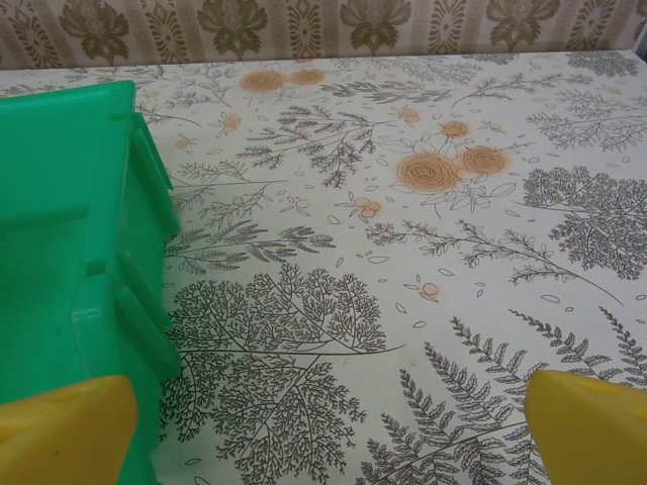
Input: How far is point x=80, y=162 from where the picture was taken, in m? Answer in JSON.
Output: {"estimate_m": 0.216}
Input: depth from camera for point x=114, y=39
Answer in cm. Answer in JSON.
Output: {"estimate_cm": 40.5}
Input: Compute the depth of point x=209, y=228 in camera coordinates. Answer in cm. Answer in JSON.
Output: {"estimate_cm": 23.6}
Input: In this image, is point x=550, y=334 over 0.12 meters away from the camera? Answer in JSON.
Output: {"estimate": true}
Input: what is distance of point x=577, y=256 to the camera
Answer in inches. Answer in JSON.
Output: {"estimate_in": 8.3}
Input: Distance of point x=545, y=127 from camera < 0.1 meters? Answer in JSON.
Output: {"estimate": false}
